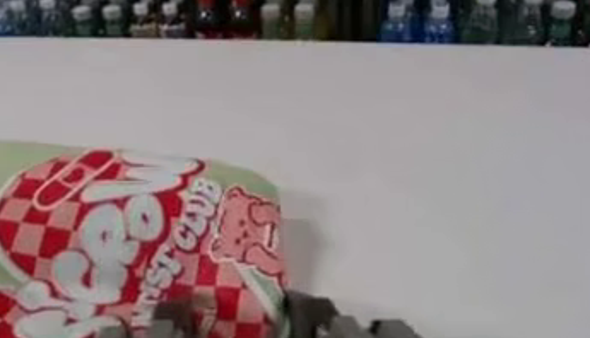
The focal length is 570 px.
Q1. I'd like the distance from the camera to the spot at x=190, y=23. Answer in cm.
A1. 125 centimetres.

Q2. I'd like the distance from the camera to the spot at x=445, y=36. Answer in cm.
A2. 115 centimetres.

Q3. I'd like the distance from the camera to the spot at x=544, y=318. Answer in cm.
A3. 23 centimetres.

Q4. I'd like the distance from the camera to the spot at x=572, y=145. Answer in cm.
A4. 33 centimetres.

Q5. I'd like the distance from the camera to the spot at x=554, y=4. Answer in cm.
A5. 112 centimetres.

Q6. I'd like the distance from the camera to the spot at x=512, y=330. Answer in cm.
A6. 23 centimetres.

